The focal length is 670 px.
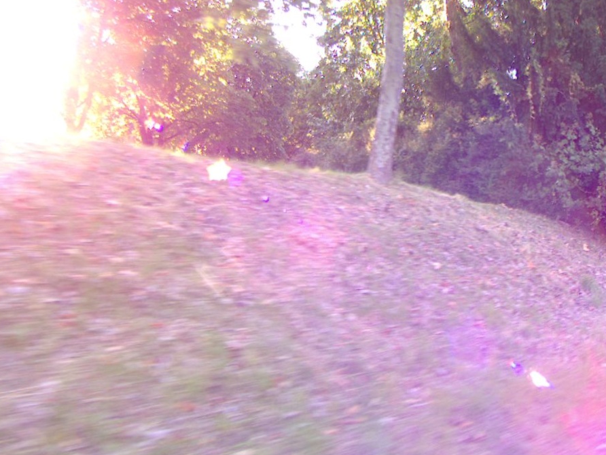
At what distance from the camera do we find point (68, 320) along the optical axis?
5.09 metres

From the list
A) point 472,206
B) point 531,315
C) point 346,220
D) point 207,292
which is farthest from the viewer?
point 472,206

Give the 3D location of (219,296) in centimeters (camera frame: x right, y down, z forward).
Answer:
(-75, 60, 610)

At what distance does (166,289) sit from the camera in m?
5.97

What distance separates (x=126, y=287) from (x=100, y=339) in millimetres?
825

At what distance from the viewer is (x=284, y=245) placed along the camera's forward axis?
774 centimetres

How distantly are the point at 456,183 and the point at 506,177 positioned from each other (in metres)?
1.10

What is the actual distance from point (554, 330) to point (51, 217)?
223 inches

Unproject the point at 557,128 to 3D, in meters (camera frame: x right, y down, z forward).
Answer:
(5.79, -2.17, 15.11)

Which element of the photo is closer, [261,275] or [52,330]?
[52,330]

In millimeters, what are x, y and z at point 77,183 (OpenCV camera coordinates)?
(-2422, -449, 7418)

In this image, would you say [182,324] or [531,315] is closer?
[182,324]

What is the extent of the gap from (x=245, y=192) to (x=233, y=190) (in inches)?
6.4

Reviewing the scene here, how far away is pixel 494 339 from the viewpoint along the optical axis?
273 inches

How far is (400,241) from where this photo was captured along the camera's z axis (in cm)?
911

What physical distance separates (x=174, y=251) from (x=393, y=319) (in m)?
2.29

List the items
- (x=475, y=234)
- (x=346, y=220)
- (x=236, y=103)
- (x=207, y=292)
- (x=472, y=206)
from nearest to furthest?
(x=207, y=292)
(x=346, y=220)
(x=475, y=234)
(x=472, y=206)
(x=236, y=103)

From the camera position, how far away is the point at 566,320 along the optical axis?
334 inches

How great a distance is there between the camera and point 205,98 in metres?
37.4

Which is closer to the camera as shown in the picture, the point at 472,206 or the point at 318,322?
the point at 318,322

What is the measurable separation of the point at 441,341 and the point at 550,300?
3.14 metres

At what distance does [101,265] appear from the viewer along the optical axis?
6.04 meters

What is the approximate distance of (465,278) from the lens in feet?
28.4
